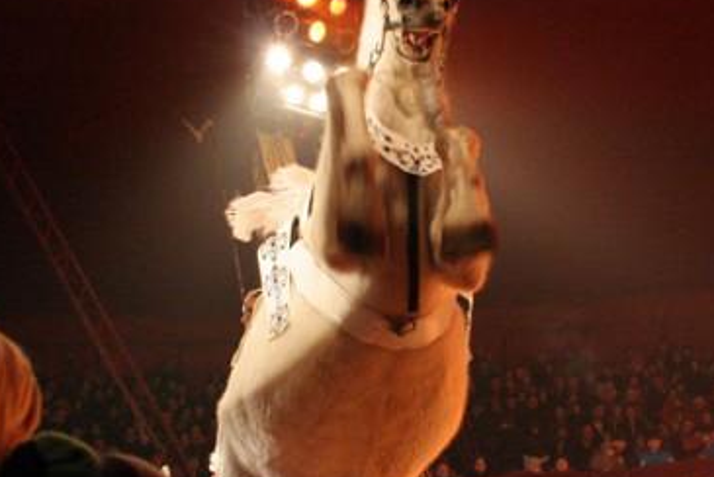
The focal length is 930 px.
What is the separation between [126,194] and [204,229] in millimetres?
1171

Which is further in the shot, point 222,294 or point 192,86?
point 222,294

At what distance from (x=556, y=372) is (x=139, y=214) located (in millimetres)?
6102

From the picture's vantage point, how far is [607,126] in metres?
12.0

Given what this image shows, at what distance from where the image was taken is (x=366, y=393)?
88.0 inches

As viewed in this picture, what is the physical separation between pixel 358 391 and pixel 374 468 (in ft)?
0.85

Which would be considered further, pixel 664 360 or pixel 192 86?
pixel 664 360

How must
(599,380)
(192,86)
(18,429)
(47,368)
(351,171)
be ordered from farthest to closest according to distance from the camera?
(599,380) → (47,368) → (192,86) → (351,171) → (18,429)

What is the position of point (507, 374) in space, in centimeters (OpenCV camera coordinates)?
(207, 186, 1269)

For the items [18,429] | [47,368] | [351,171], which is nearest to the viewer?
[18,429]

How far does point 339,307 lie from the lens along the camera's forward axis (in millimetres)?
2230

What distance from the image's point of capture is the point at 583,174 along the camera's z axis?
1304 centimetres

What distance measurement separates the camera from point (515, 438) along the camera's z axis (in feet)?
36.9

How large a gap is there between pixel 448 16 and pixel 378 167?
18.1 inches

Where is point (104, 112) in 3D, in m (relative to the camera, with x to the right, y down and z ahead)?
(-2.61, -1.31, 9.85)

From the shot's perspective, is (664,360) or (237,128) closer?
(237,128)

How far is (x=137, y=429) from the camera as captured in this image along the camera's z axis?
31.7 ft

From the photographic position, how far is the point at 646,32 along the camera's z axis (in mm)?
10053

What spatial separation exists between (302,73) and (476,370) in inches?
362

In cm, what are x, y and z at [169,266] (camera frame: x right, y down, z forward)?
(-250, 38, 1261)

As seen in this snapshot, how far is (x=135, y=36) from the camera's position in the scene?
8.85 metres

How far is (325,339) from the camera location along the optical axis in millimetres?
2256

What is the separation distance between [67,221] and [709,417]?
8395mm
